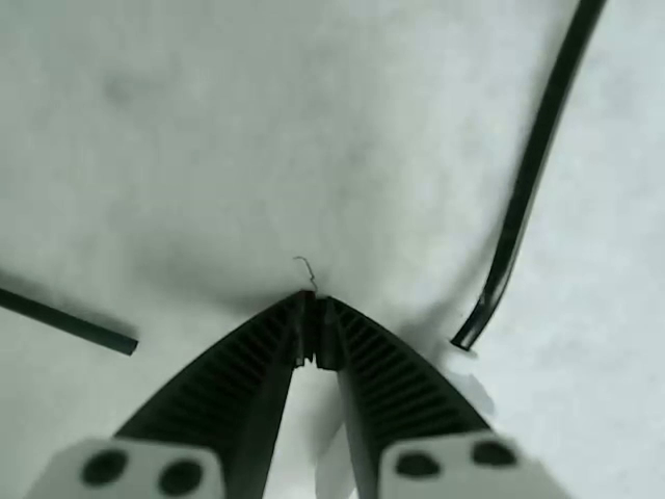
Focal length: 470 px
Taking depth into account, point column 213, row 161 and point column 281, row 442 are 9.5 cm apart.
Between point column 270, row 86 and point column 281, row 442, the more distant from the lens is point column 281, row 442.
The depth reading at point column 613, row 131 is 13.6 cm.
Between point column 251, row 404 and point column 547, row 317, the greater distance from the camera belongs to point column 547, row 317.
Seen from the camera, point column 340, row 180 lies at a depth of 13.4 cm.
